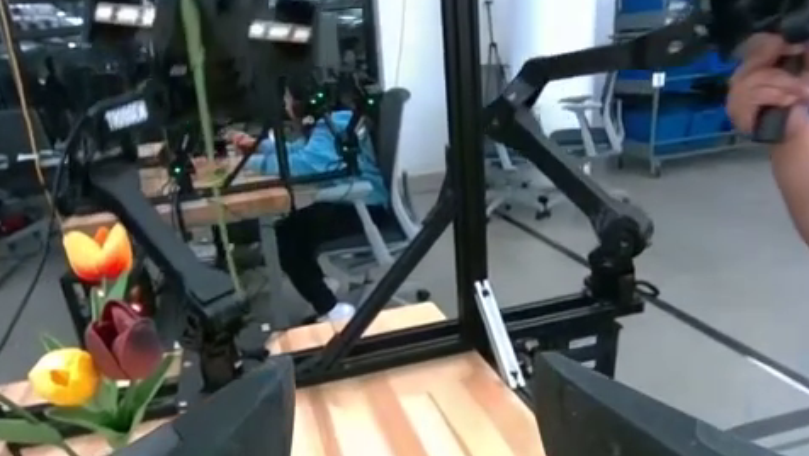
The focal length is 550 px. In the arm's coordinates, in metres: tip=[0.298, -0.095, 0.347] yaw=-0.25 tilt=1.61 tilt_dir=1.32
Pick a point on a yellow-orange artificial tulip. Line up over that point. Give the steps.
Yellow-orange artificial tulip: pixel (63, 376)
Where the gripper would land: below the image
Error right in the image ≈ -0.175 m
Error up in the image ≈ 0.157 m
Image right, in the arm's axes = (cos(yaw), sin(yaw)) = (cos(-0.25), sin(-0.25)) = (0.969, -0.247)
Image up, in the arm's axes = (-sin(yaw), cos(yaw)) = (0.247, 0.969)
Move = error right × image right + error up × image up = -0.175 × (0.969, -0.247) + 0.157 × (0.247, 0.969) = (-0.131, 0.195) m
Goal = tip + move = (0.298, -0.095) + (-0.131, 0.195) = (0.167, 0.100) m
Distance to move = √((-0.131)² + 0.195²) = 0.235 m
Lined up before the move (within 0.02 m)? 0.235 ≥ 0.02, so no
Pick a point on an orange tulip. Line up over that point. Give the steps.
Orange tulip: pixel (101, 254)
Where the gripper would land: below the image
Error right in the image ≈ -0.225 m
Error up in the image ≈ 0.319 m
Image right, in the arm's axes = (cos(yaw), sin(yaw)) = (cos(-0.25), sin(-0.25)) = (0.969, -0.247)
Image up, in the arm's axes = (-sin(yaw), cos(yaw)) = (0.247, 0.969)
Move = error right × image right + error up × image up = -0.225 × (0.969, -0.247) + 0.319 × (0.247, 0.969) = (-0.139, 0.365) m
Goal = tip + move = (0.298, -0.095) + (-0.139, 0.365) = (0.159, 0.270) m
Distance to move = √((-0.139)² + 0.365²) = 0.391 m
Lined up before the move (within 0.02 m)? 0.391 ≥ 0.02, so no
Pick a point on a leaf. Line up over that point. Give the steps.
Leaf: pixel (14, 431)
Where the gripper would land: below the image
Error right in the image ≈ -0.248 m
Error up in the image ≈ 0.204 m
Image right, in the arm's axes = (cos(yaw), sin(yaw)) = (cos(-0.25), sin(-0.25)) = (0.969, -0.247)
Image up, in the arm's axes = (-sin(yaw), cos(yaw)) = (0.247, 0.969)
Move = error right × image right + error up × image up = -0.248 × (0.969, -0.247) + 0.204 × (0.247, 0.969) = (-0.190, 0.259) m
Goal = tip + move = (0.298, -0.095) + (-0.190, 0.259) = (0.108, 0.164) m
Distance to move = √((-0.190)² + 0.259²) = 0.321 m
Lined up before the move (within 0.02 m)? 0.321 ≥ 0.02, so no
